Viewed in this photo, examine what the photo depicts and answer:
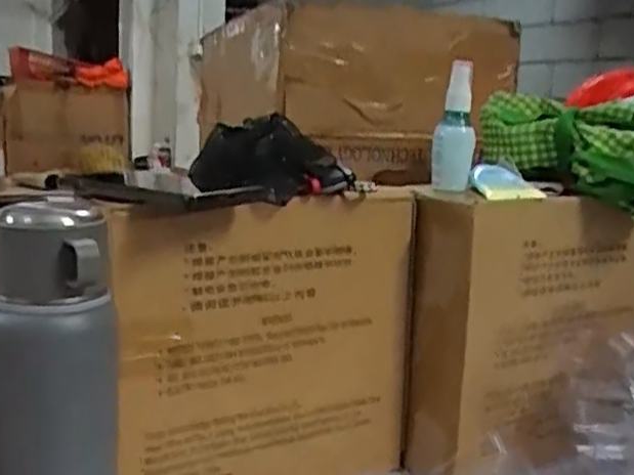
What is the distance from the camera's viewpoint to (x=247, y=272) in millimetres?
589

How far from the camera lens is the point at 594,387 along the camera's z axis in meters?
0.701

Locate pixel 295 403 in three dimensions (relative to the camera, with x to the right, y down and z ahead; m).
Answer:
(-0.019, 0.147, 0.636)

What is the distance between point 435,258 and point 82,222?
1.125 feet

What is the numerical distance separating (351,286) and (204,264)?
143mm

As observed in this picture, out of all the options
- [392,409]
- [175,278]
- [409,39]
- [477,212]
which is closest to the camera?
[175,278]

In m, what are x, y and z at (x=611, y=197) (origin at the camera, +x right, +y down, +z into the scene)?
(0.280, -0.038, 0.676)

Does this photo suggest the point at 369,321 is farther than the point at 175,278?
Yes

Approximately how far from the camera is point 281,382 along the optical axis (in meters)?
0.626

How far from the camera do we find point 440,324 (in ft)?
2.227

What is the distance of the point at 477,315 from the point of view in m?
0.652

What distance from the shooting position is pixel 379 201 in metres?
0.635

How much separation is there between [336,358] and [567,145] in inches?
12.28

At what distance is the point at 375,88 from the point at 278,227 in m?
0.346

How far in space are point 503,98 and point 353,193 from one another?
0.254 m

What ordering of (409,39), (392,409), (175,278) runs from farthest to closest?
(409,39), (392,409), (175,278)

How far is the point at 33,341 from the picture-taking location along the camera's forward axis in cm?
45.1

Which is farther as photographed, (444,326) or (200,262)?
(444,326)

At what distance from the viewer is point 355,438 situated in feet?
2.172

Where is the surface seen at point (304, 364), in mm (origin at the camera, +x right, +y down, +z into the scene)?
(-11, 113, 635)

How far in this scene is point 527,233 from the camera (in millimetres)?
651

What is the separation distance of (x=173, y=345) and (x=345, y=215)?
0.594 feet

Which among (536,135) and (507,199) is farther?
(536,135)
